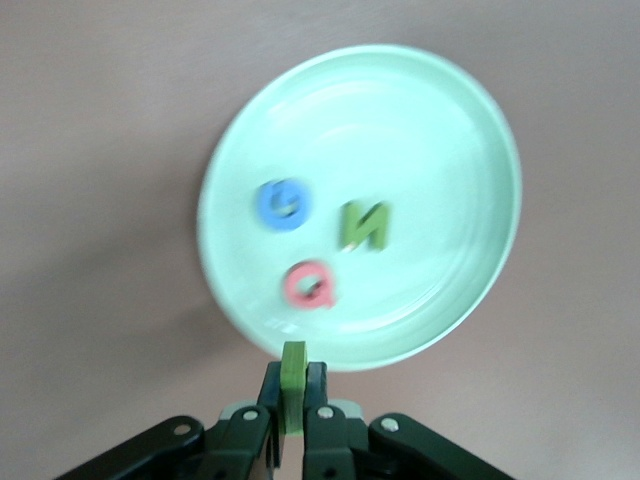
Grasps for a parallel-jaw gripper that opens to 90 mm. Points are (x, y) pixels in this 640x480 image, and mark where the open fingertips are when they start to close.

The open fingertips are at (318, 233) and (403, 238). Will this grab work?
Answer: Yes

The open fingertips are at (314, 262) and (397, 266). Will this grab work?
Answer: No

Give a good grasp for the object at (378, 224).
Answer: [[328, 226], [395, 232]]

